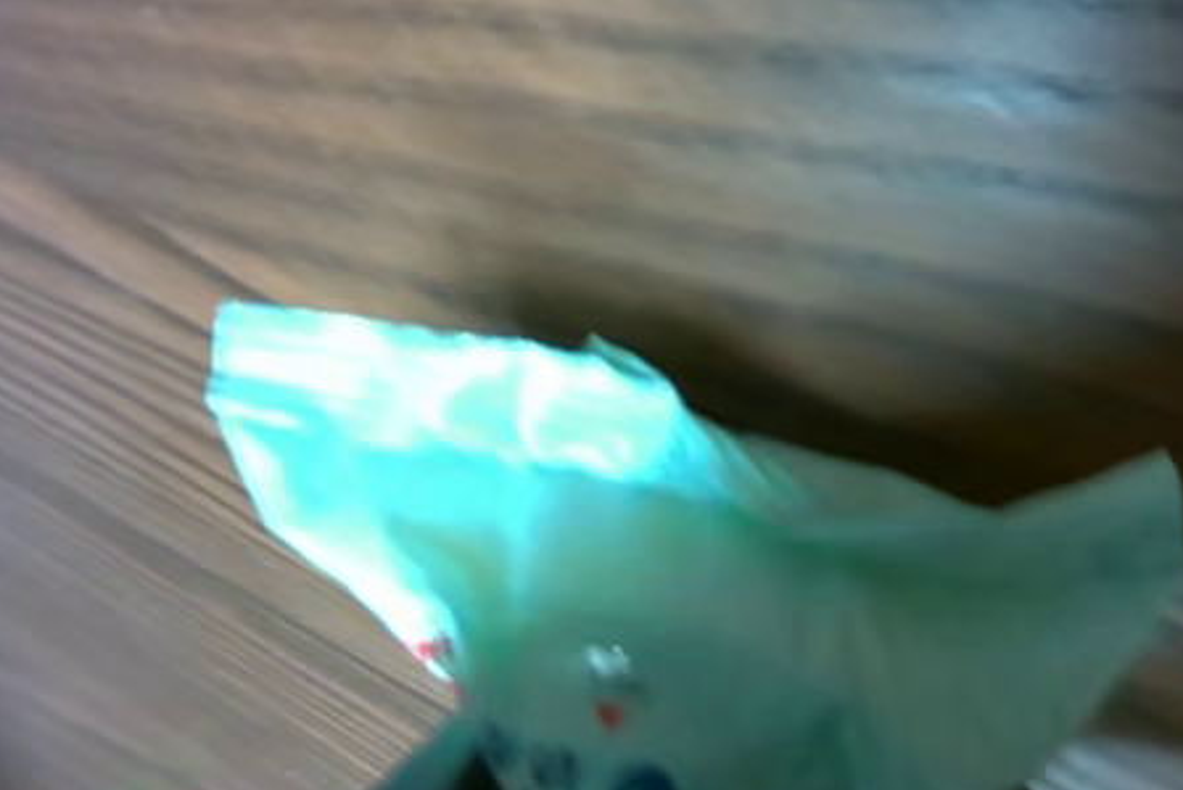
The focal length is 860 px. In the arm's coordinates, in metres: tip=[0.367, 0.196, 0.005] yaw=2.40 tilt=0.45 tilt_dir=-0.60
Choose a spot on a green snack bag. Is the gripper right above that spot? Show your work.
Green snack bag: at (775, 651)
Where the gripper would land: (742, 648)
Gap right in the picture ≈ 0.011 m
Gap up in the picture ≈ 0.019 m
Picture right, in the arm's axes = (cos(yaw), sin(yaw)) = (cos(2.40), sin(2.40)) = (-0.737, 0.675)
Picture up, in the arm's axes = (-sin(yaw), cos(yaw)) = (-0.675, -0.737)
Move = gap right · picture right + gap up · picture up = 0.011 · (-0.737, 0.675) + 0.019 · (-0.675, -0.737) = (-0.021, -0.007) m
Target = tip + move = (0.367, 0.196) + (-0.021, -0.007) = (0.346, 0.189) m
Distance to move = √((-0.021)² + (-0.007)²) = 0.022 m
Lined up (within 0.02 m)? 0.022 ≥ 0.02, so no
